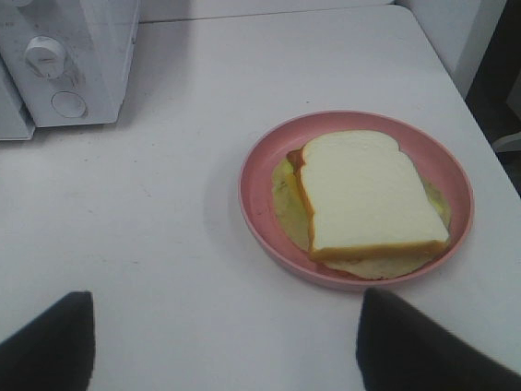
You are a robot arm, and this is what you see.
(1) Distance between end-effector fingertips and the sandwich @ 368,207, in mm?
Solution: 290 mm.
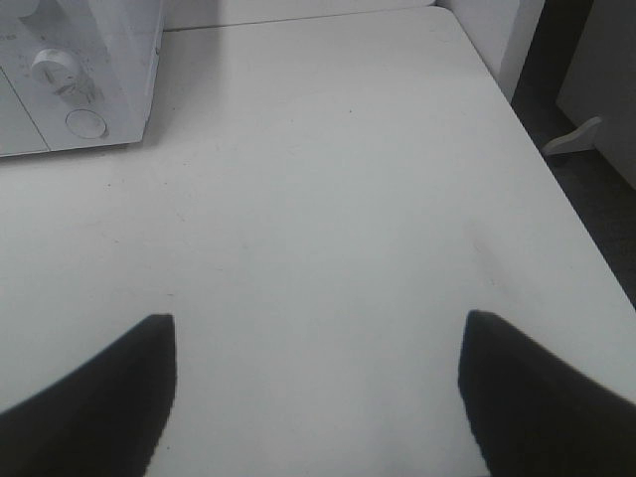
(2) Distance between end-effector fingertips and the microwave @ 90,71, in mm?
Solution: 413 mm.
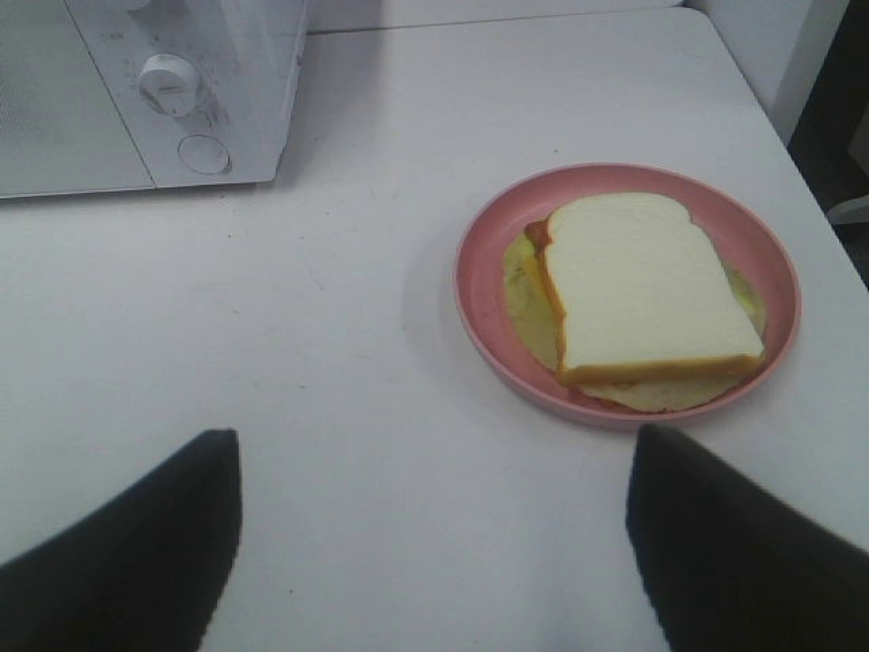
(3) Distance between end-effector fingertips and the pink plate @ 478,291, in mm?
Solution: 326 mm.
